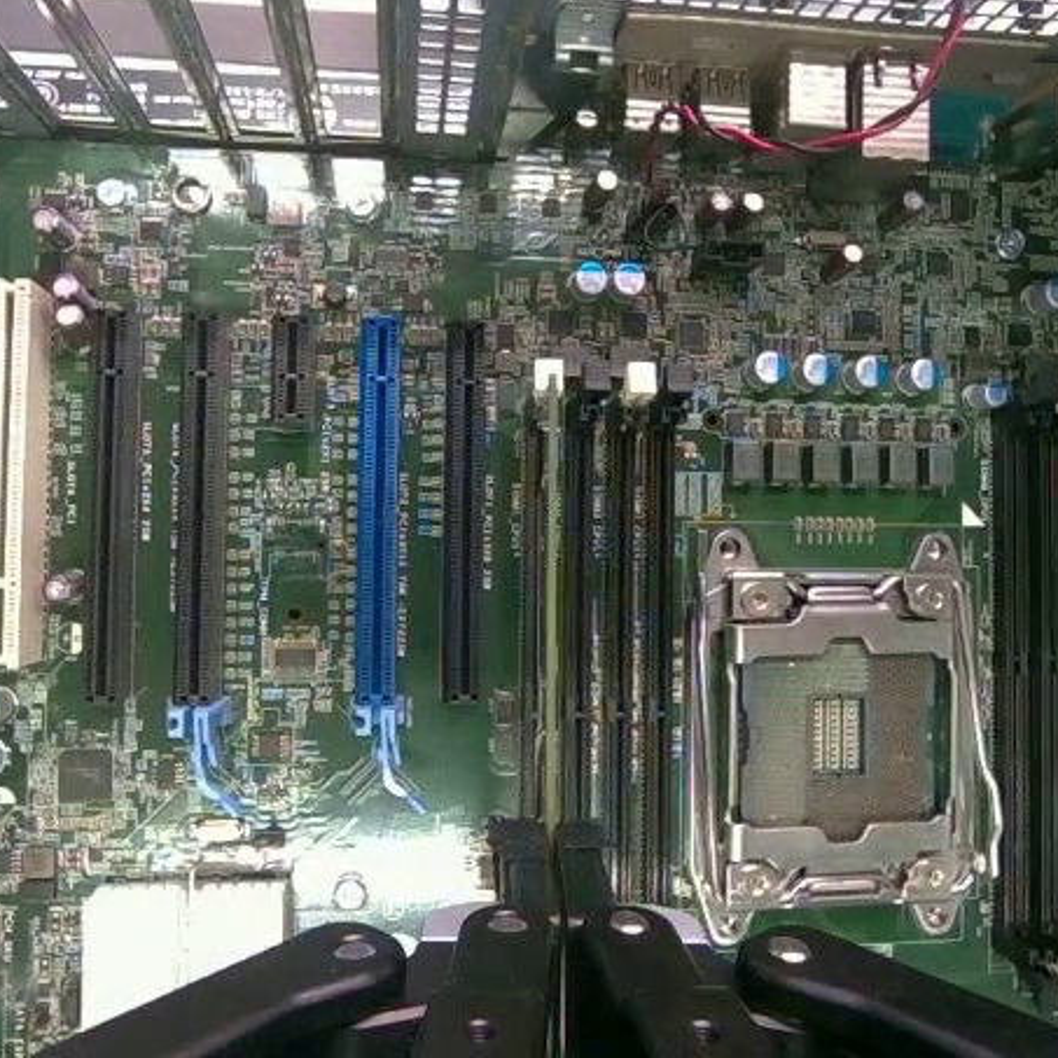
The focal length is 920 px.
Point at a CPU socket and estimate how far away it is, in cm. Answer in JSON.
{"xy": [837, 760], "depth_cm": 23.5}
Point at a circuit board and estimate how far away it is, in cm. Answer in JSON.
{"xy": [89, 802], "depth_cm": 21.6}
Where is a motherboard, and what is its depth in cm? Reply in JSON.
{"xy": [363, 510], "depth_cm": 21.9}
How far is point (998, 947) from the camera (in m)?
0.24
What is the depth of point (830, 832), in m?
0.23
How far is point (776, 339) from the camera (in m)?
0.24
